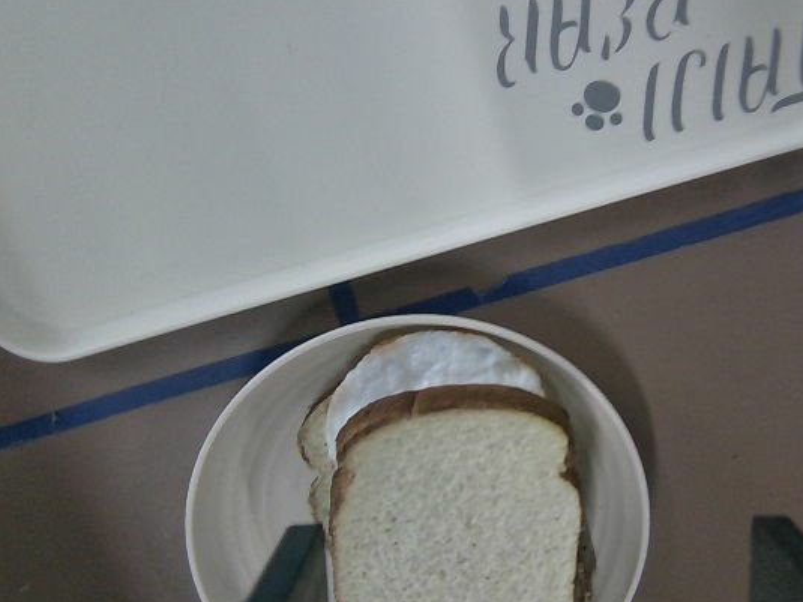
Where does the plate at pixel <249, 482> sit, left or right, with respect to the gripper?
Left

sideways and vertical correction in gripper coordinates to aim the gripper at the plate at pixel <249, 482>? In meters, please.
0.116 m left, 0.048 m down

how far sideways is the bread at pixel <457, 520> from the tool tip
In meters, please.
0.022 m left

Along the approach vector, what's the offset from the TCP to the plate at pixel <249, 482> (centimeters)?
Around 14.7 cm

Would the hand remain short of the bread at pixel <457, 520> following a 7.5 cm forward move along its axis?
Yes

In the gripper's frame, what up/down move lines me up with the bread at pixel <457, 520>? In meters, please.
0.050 m down

